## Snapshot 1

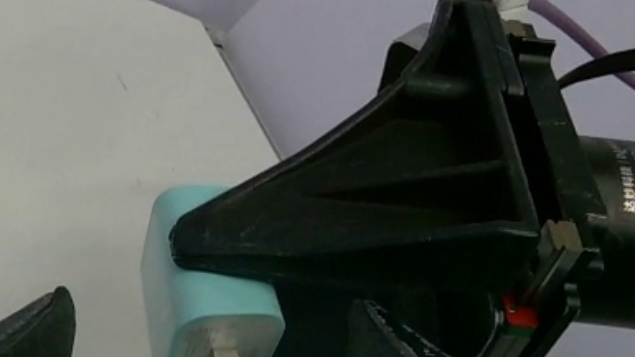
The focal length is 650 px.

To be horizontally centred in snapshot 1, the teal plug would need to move right.
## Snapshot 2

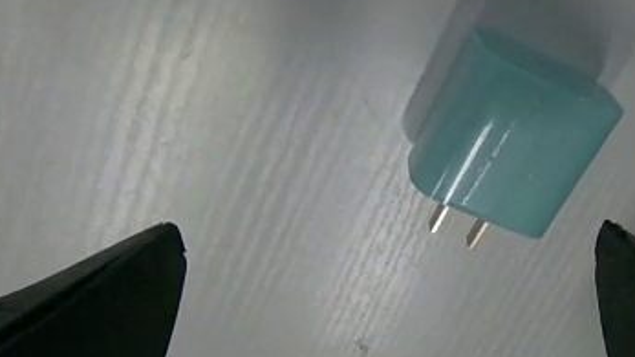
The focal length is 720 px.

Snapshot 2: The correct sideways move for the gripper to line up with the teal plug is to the right.
